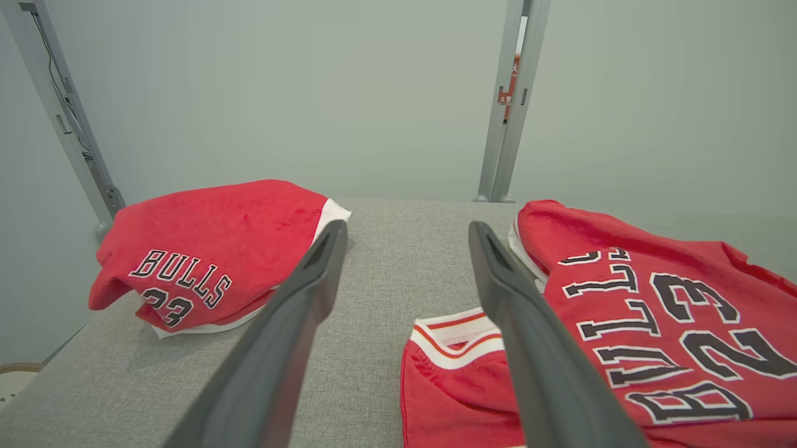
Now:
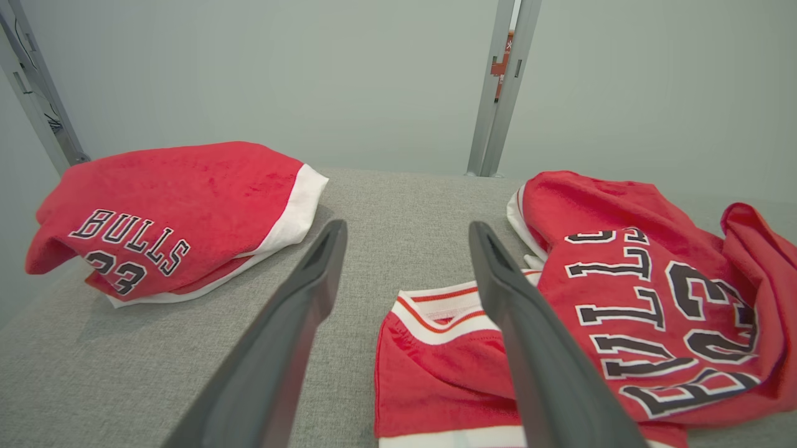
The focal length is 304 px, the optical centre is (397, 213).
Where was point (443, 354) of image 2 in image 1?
[462, 377]
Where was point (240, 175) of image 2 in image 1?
[271, 211]
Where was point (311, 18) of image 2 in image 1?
[327, 58]
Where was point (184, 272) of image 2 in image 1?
[226, 304]
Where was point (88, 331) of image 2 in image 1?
[137, 360]
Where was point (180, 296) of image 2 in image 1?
[221, 326]
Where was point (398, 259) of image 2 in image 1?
[418, 287]
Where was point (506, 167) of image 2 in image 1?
[516, 192]
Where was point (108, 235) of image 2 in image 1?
[162, 273]
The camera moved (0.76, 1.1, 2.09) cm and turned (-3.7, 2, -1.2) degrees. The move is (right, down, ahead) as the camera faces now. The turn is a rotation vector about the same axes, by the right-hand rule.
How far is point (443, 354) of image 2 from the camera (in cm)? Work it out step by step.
In image 1: (462, 377)
Lens distortion: small
Corrected for the turn = (462, 377) rotated by (3.7, -2, 1.2) degrees = (446, 353)
Parallax in x = 446 - 443 = 3 px, too small to triangulate
Depth by eye ≈ 17.2 cm
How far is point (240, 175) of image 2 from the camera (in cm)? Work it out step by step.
In image 1: (271, 211)
Lens distortion: small
Corrected for the turn = (271, 211) rotated by (3.7, -2, 1.2) degrees = (258, 188)
Parallax in x = 258 - 240 = 18 px
Pixels from centre = 258 - 397 = -139 px
Depth = (focal length × move right - pixels from centre × move ahead) / parallax = (304 × 0.76 - (-139) × 2.09) / 18 = (231.04 - (-290.51)) / 18 = 521.55 / 18 = 29.0 cm
